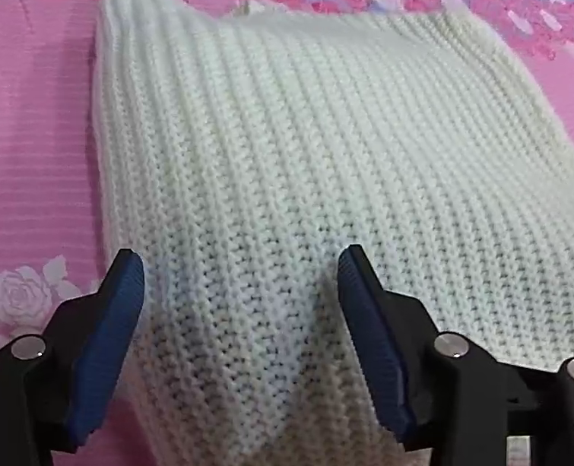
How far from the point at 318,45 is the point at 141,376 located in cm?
15.2

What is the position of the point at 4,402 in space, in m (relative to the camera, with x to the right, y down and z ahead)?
(-0.044, 0.030, 0.063)

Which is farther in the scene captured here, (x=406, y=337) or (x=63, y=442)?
(x=406, y=337)

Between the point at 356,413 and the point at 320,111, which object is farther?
the point at 320,111

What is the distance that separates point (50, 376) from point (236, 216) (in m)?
0.080

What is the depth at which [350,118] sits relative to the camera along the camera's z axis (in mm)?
172

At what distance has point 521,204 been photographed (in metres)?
0.165

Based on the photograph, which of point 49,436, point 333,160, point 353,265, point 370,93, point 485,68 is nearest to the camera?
point 49,436

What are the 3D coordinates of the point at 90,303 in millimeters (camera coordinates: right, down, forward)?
(-41, 16, 94)

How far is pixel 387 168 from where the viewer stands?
16.2cm

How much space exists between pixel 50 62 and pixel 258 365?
19.5 cm

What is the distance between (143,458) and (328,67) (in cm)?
16.9

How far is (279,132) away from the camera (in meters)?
0.161

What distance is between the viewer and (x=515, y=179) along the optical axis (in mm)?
177

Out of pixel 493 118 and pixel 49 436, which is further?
pixel 493 118

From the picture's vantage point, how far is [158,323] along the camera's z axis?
5.18 inches

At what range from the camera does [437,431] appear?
0.073 m

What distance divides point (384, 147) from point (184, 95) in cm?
7.6

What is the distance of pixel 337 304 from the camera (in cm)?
13.5

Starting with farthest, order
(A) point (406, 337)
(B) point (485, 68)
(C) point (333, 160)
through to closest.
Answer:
(B) point (485, 68), (C) point (333, 160), (A) point (406, 337)

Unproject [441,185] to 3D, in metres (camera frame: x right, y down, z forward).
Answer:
(0.056, -0.015, 0.163)

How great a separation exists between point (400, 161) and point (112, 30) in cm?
13.6

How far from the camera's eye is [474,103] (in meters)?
0.204
